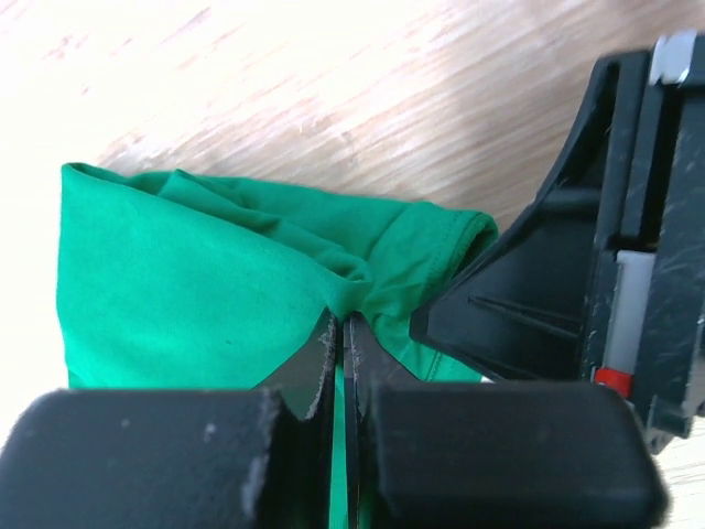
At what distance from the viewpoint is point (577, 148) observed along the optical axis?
11.8 centimetres

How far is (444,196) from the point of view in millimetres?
202

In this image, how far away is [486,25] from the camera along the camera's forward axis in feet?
0.613

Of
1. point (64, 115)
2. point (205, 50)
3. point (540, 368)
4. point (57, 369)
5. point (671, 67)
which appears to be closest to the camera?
point (671, 67)

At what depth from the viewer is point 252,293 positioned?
0.613ft

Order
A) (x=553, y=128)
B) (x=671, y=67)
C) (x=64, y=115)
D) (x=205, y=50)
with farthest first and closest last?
(x=64, y=115) → (x=205, y=50) → (x=553, y=128) → (x=671, y=67)

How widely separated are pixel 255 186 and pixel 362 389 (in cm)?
16.2

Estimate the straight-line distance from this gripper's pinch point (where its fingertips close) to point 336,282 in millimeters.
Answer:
14

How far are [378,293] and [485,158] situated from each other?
7.8 centimetres

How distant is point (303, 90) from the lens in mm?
213

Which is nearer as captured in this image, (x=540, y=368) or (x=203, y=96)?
(x=540, y=368)

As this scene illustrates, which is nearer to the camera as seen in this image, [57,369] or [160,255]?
[160,255]

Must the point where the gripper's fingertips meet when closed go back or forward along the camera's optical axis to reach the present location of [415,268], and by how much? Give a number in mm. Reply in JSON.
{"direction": "forward", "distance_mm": 38}

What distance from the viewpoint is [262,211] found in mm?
216

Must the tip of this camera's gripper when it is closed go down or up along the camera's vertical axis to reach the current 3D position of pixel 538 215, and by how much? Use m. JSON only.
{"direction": "up", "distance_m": 0.034}

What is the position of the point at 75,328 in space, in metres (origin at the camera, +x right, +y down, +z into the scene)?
(-0.140, 0.031, 0.216)

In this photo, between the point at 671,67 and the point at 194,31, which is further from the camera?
the point at 194,31

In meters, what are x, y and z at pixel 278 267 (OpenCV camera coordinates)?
(-0.031, 0.000, 0.180)

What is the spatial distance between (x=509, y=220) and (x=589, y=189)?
0.077 m

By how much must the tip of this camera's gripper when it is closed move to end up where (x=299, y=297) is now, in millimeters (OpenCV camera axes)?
(-19, -6, 28)

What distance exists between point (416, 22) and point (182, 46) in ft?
0.405

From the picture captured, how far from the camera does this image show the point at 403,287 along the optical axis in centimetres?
18.8

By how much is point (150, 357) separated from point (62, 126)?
15.5 centimetres

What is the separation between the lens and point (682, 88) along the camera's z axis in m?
0.088

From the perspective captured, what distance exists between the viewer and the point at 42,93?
0.254m

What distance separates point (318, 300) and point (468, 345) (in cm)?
6.0

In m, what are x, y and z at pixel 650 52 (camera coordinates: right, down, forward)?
(0.069, -0.050, 0.099)
